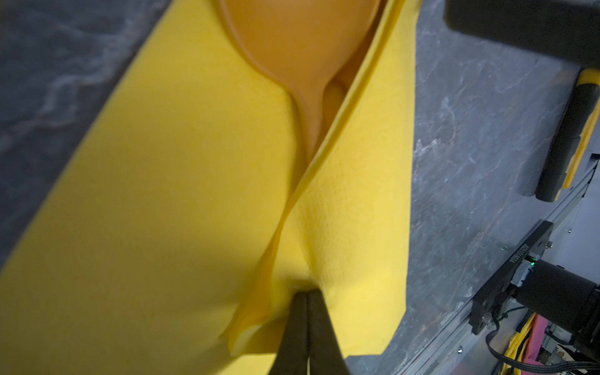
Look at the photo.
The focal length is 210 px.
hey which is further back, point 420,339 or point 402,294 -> point 420,339
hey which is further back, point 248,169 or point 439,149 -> point 439,149
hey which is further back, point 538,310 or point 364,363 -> point 538,310
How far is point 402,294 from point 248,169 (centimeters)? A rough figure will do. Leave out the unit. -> 13
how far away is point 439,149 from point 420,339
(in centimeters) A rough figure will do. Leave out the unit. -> 17
